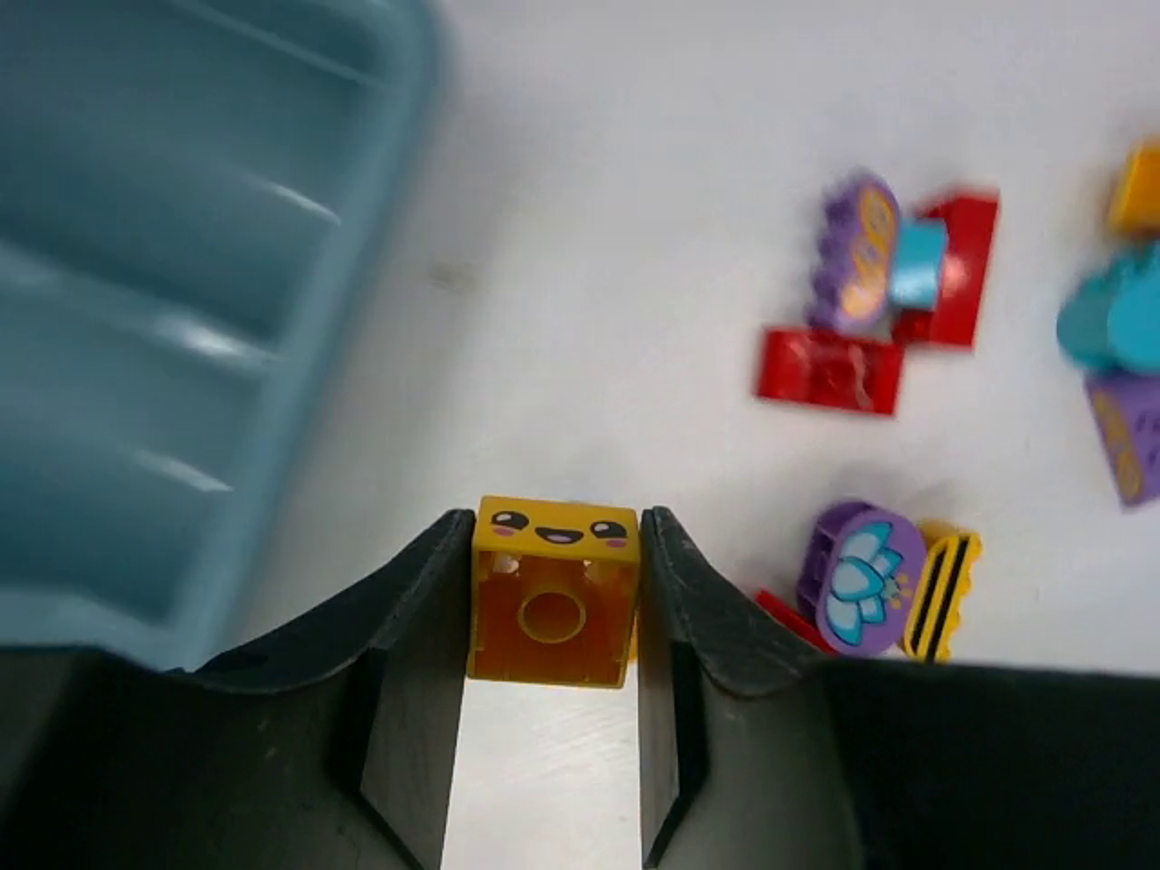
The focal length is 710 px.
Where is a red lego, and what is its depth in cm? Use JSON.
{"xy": [968, 212], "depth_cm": 27.8}
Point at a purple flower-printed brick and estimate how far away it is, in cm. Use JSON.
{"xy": [860, 236], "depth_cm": 27.8}
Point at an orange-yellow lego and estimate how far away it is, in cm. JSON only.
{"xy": [553, 562], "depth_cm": 12.7}
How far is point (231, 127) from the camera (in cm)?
28.3
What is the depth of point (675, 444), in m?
0.317
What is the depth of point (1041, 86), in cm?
30.3
